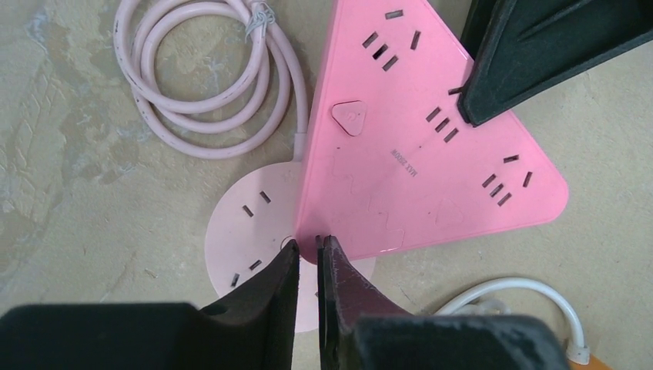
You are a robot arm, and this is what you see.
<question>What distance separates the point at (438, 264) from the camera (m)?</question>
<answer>I'd estimate 0.235 metres.</answer>
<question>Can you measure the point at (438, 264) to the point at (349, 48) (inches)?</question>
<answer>Close to 6.4 inches.</answer>
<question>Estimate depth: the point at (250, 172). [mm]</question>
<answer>I'd say 215 millimetres.</answer>
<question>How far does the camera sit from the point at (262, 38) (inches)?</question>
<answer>8.2 inches or so.</answer>
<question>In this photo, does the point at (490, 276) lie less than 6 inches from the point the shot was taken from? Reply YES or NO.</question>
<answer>NO</answer>
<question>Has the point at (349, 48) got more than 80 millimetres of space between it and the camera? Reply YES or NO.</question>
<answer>YES</answer>
